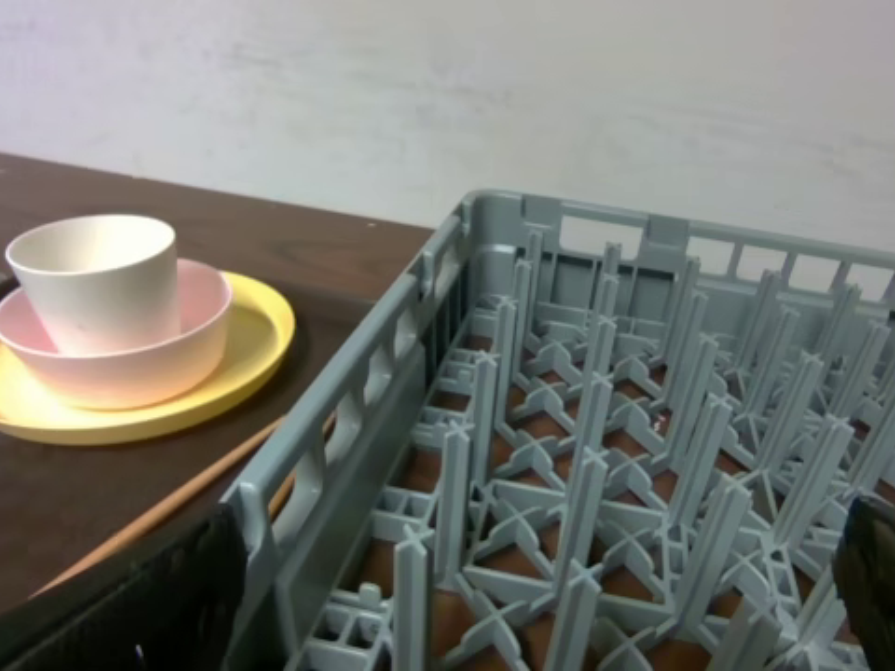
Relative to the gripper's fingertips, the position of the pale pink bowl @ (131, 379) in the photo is higher.
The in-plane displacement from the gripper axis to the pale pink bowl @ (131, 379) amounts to 216mm to the left and 86mm down.
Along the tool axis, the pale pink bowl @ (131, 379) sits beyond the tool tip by 211mm.
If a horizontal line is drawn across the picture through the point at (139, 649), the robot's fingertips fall above it.
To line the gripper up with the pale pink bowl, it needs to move 216mm to the left.
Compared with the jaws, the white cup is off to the left.
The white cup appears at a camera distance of 306mm.
